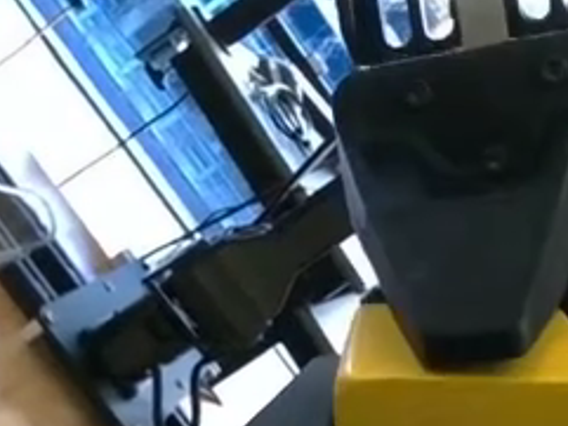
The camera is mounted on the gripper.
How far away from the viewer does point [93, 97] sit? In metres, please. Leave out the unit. 3.35
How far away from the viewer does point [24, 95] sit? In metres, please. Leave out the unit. 2.92
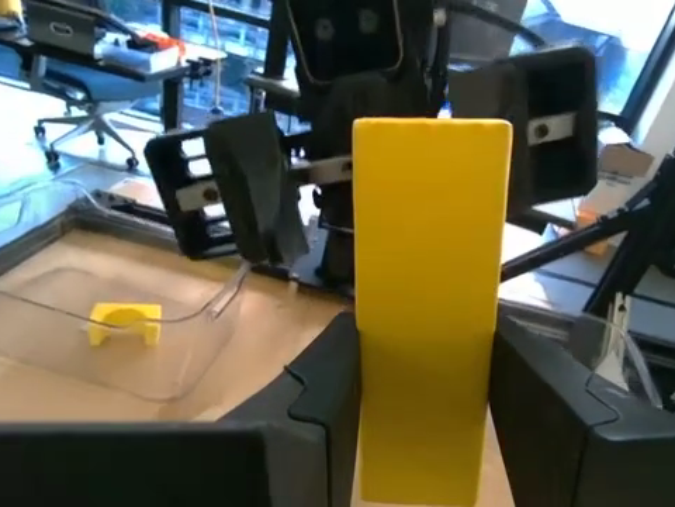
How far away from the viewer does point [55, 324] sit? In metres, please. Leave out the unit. 0.50
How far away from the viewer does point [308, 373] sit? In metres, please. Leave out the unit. 0.07
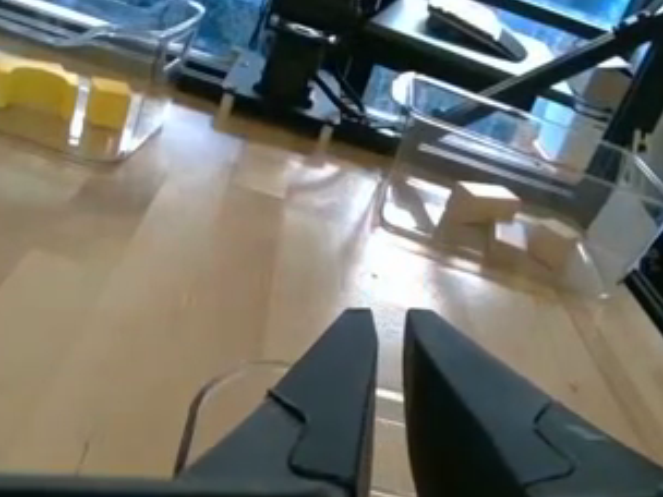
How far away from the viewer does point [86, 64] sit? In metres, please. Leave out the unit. 0.56
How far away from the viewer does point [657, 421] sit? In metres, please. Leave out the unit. 0.48
